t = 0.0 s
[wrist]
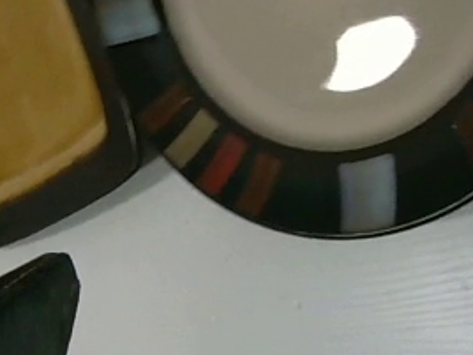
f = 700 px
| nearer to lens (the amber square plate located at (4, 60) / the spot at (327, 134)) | the spot at (327, 134) |
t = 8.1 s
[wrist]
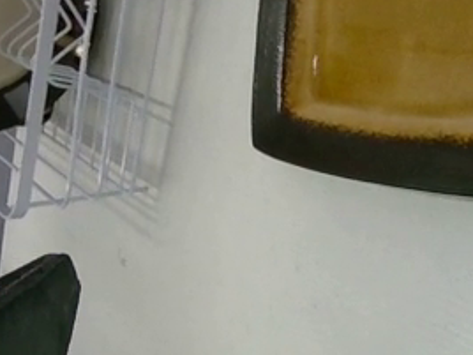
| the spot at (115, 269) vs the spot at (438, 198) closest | the spot at (438, 198) |
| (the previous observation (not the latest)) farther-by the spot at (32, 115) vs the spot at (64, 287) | 0.246 meters |
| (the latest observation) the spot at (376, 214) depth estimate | 0.367 meters |
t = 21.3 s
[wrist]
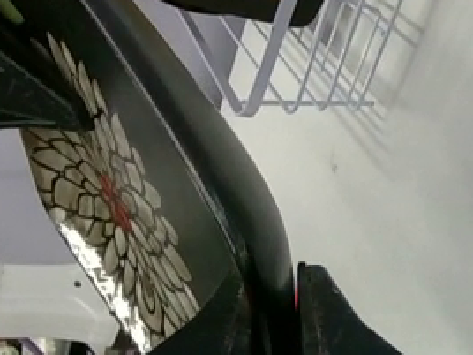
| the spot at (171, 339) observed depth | 0.097 meters |
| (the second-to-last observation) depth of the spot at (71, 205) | 0.680 meters |
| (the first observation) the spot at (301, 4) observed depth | 0.270 meters |
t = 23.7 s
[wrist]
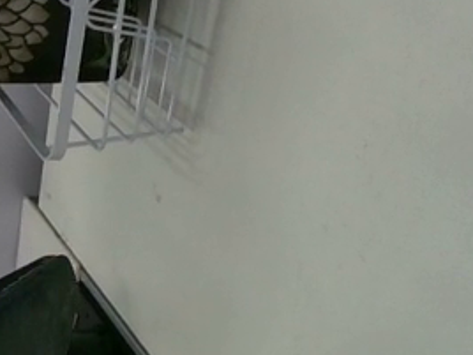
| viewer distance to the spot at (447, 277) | 0.344 meters |
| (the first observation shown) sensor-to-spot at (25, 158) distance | 0.403 meters |
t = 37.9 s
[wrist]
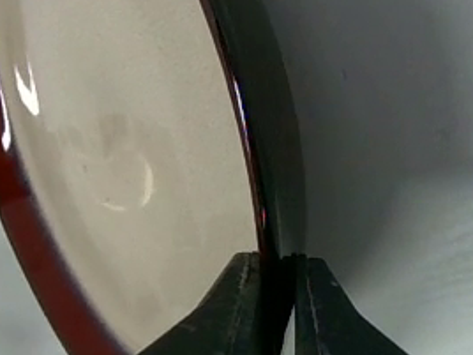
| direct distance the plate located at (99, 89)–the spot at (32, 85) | 0.045 meters |
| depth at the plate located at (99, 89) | 0.227 meters |
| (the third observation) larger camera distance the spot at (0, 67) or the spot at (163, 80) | the spot at (0, 67) |
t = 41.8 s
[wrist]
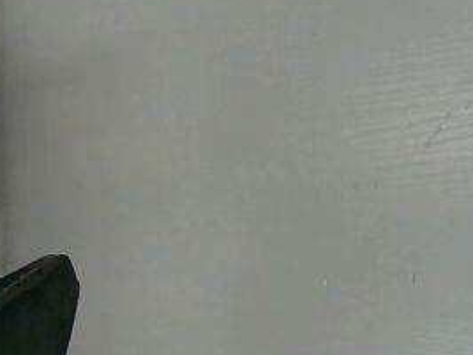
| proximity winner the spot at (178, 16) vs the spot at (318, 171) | the spot at (318, 171) |
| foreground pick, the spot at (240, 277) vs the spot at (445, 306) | the spot at (445, 306) |
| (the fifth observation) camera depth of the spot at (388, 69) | 0.160 meters |
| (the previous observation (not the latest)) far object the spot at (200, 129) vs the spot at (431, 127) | the spot at (200, 129) |
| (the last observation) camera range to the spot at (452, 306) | 0.333 meters |
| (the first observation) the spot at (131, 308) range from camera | 0.383 meters |
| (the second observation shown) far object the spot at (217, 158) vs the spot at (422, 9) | the spot at (217, 158) |
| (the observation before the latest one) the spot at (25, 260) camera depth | 0.278 meters |
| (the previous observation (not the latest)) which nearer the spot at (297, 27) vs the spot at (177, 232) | the spot at (297, 27) |
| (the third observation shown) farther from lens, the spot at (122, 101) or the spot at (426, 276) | the spot at (426, 276) |
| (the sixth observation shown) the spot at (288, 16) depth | 0.392 meters |
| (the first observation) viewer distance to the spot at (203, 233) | 0.337 meters |
